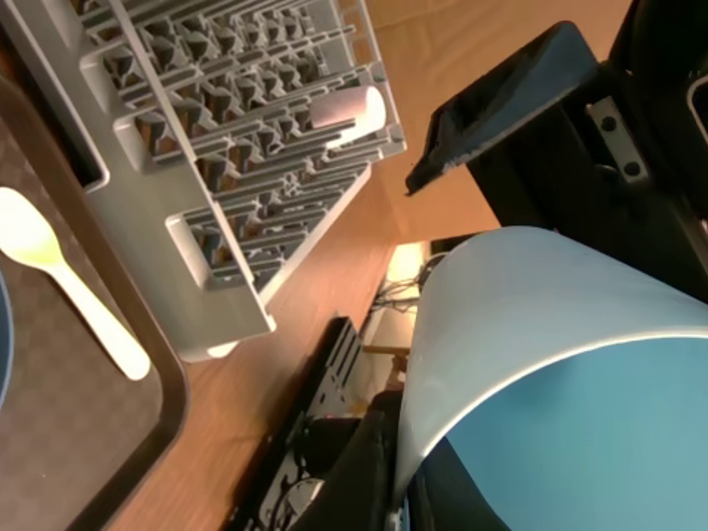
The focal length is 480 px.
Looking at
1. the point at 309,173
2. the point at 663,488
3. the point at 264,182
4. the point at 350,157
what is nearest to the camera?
the point at 663,488

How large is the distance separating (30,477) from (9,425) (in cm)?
3.5

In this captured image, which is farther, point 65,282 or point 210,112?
point 210,112

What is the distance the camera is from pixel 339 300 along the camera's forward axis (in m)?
0.70

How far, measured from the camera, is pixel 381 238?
0.89 m

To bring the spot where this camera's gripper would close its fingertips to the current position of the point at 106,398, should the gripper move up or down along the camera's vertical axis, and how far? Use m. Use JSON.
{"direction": "down", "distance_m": 0.061}

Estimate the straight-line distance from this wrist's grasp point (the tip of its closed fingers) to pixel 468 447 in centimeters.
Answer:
3.5

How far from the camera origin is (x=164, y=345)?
0.39 m

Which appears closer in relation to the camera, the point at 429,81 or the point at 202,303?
the point at 202,303

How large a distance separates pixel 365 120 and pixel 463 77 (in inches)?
10.19

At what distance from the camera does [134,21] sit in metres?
0.41

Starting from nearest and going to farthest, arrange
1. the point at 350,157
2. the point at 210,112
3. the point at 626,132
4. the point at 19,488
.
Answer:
the point at 626,132 → the point at 19,488 → the point at 210,112 → the point at 350,157

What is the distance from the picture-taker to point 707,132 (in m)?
0.15

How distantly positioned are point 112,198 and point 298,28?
42.1cm

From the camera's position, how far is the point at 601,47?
2.325 ft

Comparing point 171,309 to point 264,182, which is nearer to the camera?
point 171,309

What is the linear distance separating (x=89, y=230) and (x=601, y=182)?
32.8cm

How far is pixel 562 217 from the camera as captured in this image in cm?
18.8

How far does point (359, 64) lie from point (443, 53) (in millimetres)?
142

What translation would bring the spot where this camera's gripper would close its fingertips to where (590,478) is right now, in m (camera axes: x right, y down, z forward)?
(0.048, 0.016, 0.012)

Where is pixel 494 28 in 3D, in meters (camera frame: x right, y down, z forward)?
(0.223, -0.375, 0.740)

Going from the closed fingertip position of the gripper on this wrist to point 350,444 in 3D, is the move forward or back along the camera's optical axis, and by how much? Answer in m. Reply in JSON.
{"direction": "back", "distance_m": 0.018}

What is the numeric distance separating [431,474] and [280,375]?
0.50 meters

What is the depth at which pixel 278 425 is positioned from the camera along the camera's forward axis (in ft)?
1.74

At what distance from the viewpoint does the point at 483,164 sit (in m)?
0.20

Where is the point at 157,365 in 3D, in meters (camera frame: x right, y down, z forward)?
(-0.155, 0.079, 0.393)

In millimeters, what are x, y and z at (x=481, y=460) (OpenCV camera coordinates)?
(32, 49, 118)
